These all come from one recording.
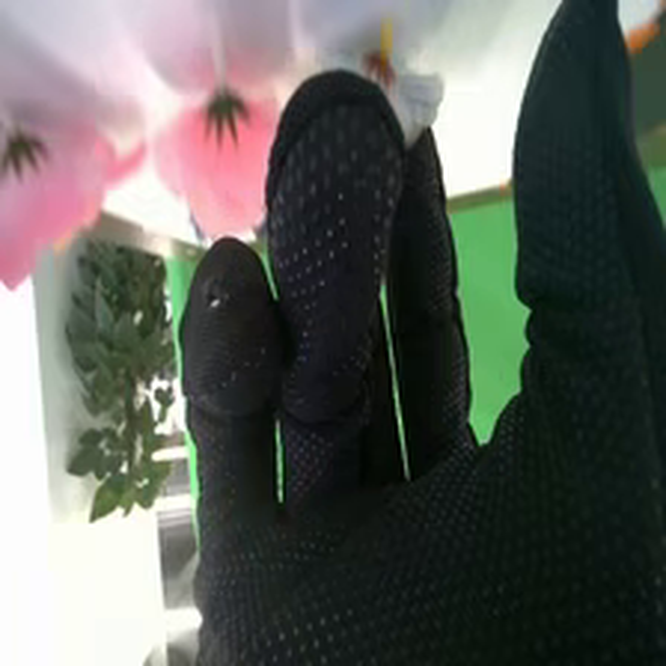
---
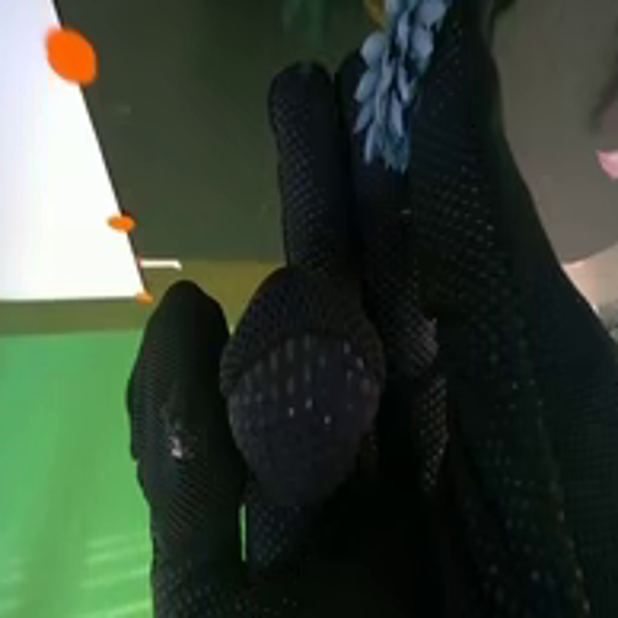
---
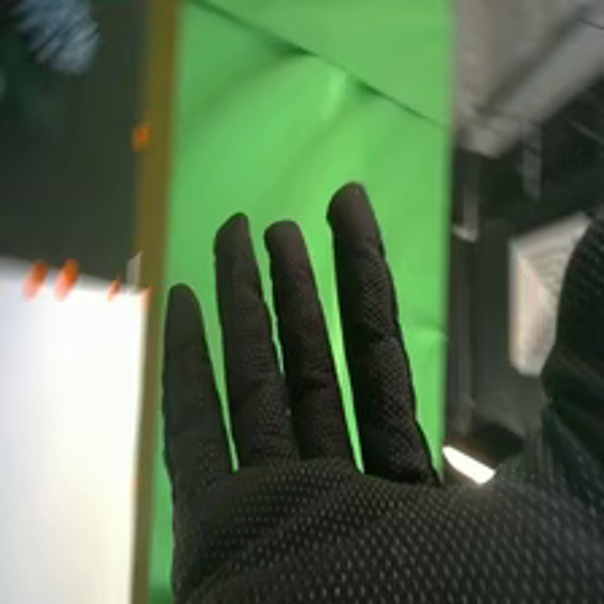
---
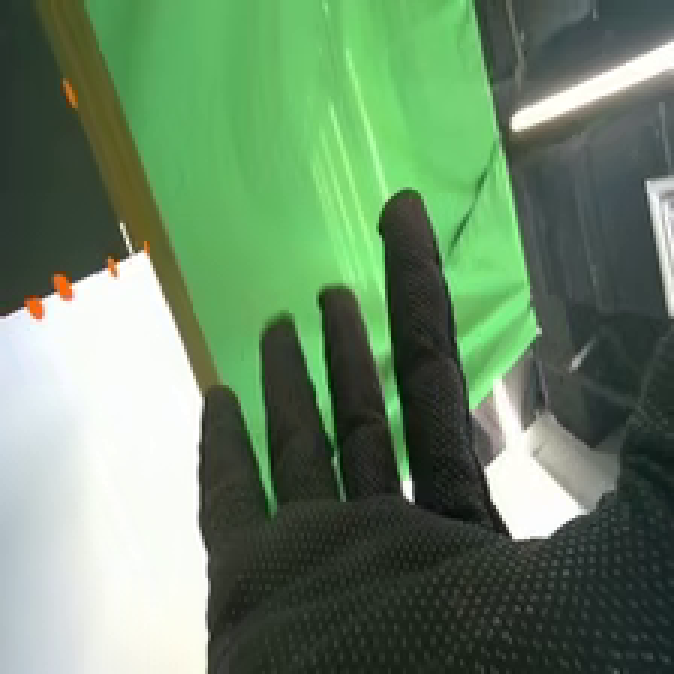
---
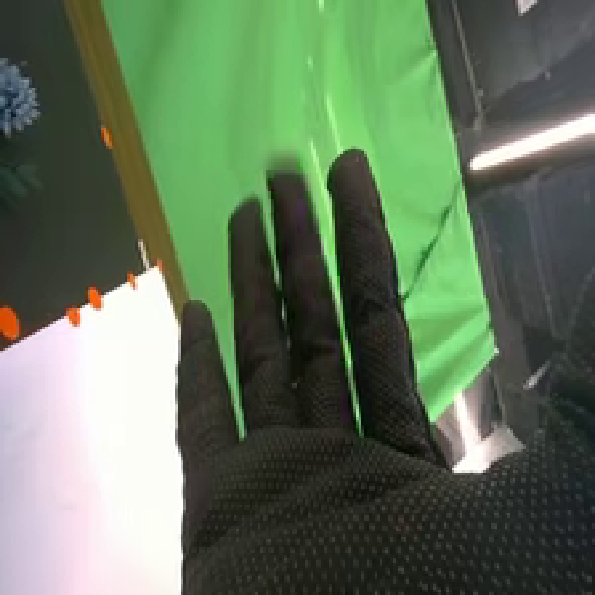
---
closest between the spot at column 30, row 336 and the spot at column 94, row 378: The spot at column 30, row 336
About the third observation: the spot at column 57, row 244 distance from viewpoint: 23 centimeters
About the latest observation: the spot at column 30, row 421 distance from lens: 19 centimeters
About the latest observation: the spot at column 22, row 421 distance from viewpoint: 18 centimeters
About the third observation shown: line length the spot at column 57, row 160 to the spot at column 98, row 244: 6 centimeters
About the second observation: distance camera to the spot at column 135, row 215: 19 centimeters
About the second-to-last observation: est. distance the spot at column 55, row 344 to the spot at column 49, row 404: 3 centimeters
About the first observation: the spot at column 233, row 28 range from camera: 11 centimeters
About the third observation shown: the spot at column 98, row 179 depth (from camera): 28 centimeters
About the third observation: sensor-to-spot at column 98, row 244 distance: 28 centimeters
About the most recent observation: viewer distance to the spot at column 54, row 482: 19 centimeters
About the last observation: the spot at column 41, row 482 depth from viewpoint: 18 centimeters
